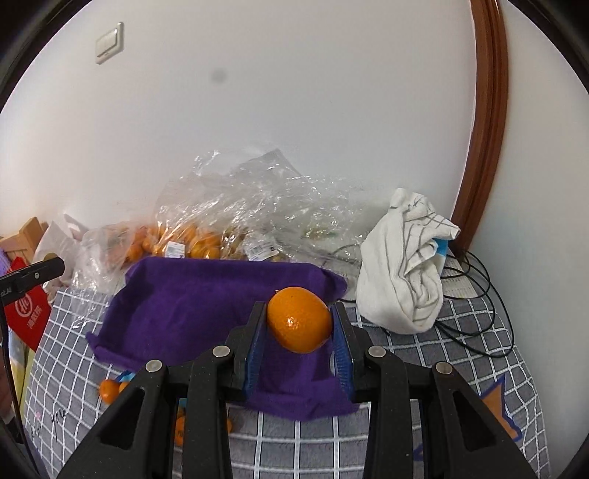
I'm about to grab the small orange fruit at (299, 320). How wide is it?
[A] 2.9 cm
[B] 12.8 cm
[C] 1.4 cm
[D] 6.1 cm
A
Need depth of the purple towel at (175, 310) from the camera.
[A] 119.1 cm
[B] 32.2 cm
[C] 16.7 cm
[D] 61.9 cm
B
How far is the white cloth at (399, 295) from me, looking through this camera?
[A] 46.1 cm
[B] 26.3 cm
B
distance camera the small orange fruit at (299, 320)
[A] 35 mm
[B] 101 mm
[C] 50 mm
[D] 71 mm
B
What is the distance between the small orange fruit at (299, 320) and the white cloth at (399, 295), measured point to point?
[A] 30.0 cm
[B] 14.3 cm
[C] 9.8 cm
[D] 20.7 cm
D
